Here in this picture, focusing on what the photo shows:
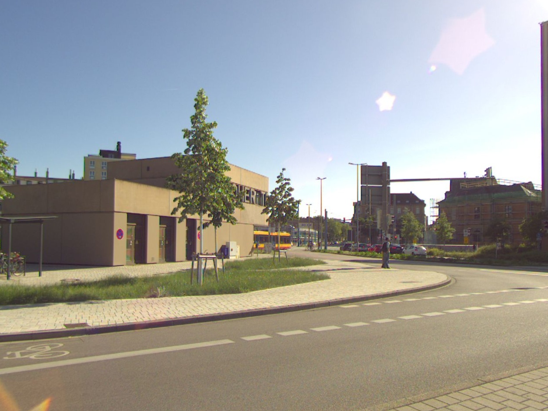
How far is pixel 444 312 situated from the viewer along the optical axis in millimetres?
8570

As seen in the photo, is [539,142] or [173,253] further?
[539,142]

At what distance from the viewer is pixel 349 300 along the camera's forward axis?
1042 centimetres

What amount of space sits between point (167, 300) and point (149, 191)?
16.9m

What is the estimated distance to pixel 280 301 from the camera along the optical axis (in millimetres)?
9589

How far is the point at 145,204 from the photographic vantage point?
83.5 feet

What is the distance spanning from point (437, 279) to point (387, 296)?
4907mm

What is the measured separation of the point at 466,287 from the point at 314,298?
5914 mm

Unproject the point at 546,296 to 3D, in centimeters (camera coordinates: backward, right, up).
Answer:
(-1109, 680, -221)

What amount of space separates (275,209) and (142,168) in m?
12.9

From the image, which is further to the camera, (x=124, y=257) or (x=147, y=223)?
(x=147, y=223)

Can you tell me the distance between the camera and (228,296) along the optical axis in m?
10.4

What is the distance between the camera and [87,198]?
23438mm

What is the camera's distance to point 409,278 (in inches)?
622

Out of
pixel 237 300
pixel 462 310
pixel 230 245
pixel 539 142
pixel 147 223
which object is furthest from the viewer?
pixel 539 142

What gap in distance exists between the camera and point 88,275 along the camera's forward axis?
17.5 m

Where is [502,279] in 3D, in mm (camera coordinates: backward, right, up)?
(-16188, 8332, -2638)

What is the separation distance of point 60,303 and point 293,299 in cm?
533

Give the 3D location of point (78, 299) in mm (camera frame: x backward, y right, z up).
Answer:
(-10071, -4721, -2185)

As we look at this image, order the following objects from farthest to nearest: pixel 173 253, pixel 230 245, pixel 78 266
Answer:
1. pixel 230 245
2. pixel 173 253
3. pixel 78 266

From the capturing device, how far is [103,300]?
9950 millimetres

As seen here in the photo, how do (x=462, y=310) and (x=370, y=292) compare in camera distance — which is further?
(x=370, y=292)

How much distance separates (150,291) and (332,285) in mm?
5370
